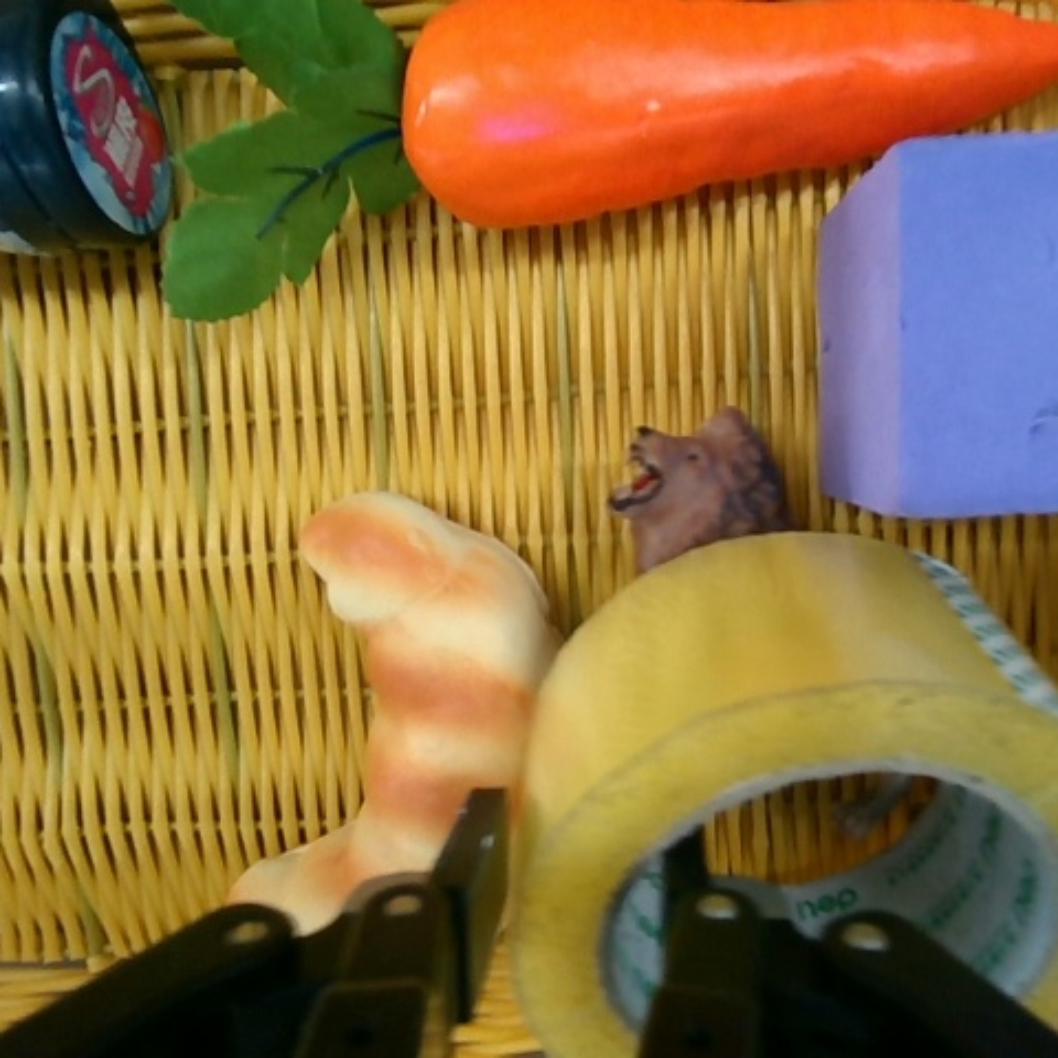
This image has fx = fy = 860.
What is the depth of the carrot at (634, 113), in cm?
17.8
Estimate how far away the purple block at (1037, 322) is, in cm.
14.1
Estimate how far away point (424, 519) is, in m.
0.19
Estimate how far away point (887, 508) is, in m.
0.15
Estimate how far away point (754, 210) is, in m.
0.20
